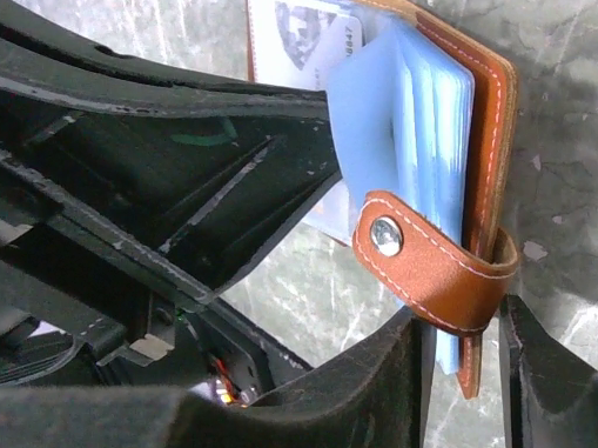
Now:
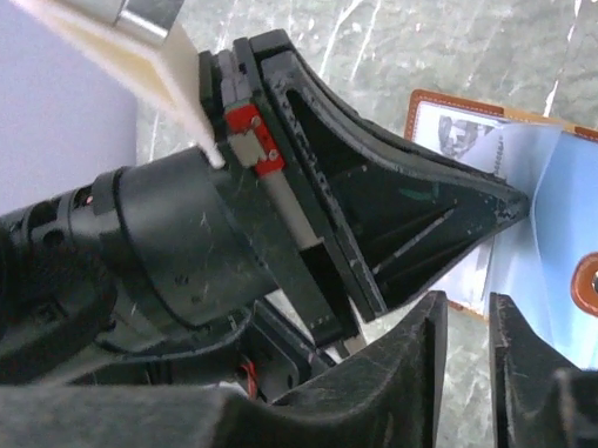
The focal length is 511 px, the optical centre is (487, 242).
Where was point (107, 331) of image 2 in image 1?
out of view
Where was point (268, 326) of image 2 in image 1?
[221, 320]
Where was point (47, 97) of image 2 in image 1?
out of view
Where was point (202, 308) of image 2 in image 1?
out of view
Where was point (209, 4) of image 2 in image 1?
out of view
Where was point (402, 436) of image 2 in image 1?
on the gripper
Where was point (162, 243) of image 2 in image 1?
out of view
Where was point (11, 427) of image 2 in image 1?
on the gripper
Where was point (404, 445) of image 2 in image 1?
on the gripper
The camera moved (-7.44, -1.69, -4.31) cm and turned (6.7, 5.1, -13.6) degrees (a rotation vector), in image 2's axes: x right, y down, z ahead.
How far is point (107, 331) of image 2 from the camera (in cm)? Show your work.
In image 1: out of view, so can't triangulate
Depth ≈ 15.5 cm
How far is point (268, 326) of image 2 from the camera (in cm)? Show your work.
In image 1: (221, 320)
Lens distortion: small
Without the rotation = (221, 320) rotated by (-6.7, -5.1, 13.6) degrees = (136, 312)
Parallax in x = 136 - 268 = -132 px
Pixels from centre = 136 - 487 = -351 px
Depth = (focal length × move right - pixels from centre × move ahead) / parallax = (511 × (-7.44) - (-351) × (-4.31)) / (-132) = (-3801.84 - 1512.81) / (-132) = -5314.65 / (-132) = 40.3 cm
